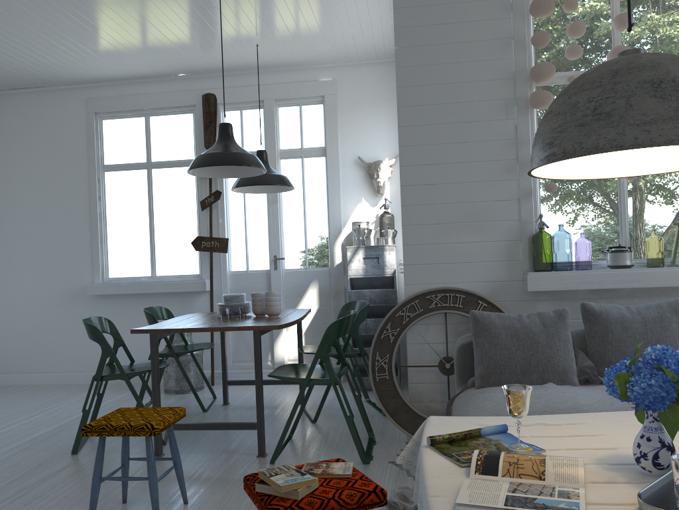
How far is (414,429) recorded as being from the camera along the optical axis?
4.19m

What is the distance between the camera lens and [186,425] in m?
4.22

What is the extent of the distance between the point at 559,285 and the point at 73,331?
19.0 ft

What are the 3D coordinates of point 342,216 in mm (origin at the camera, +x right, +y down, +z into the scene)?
(35, -567, 6835)

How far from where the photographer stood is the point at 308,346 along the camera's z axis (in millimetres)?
5480

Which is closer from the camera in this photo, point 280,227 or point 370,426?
point 370,426

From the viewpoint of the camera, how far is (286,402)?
5807 millimetres

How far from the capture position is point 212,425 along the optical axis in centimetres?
420

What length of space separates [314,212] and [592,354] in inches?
154

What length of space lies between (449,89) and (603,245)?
1.60 metres

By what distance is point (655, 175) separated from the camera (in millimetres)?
4252

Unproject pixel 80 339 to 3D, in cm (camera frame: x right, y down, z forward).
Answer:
(-319, 91, 725)

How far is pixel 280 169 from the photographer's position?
275 inches

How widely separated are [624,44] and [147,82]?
5269 millimetres

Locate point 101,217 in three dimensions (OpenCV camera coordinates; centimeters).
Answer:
(-292, -59, 722)

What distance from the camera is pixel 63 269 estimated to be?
7265 millimetres

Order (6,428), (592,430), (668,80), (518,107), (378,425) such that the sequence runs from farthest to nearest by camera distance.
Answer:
1. (6,428)
2. (378,425)
3. (518,107)
4. (592,430)
5. (668,80)

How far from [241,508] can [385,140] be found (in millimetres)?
4599

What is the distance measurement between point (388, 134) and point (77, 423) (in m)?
4.39

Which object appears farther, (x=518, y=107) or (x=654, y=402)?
(x=518, y=107)

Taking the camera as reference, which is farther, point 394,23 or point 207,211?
point 207,211

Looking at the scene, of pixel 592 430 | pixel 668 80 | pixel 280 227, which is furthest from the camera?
pixel 280 227

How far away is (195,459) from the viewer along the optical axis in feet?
13.6
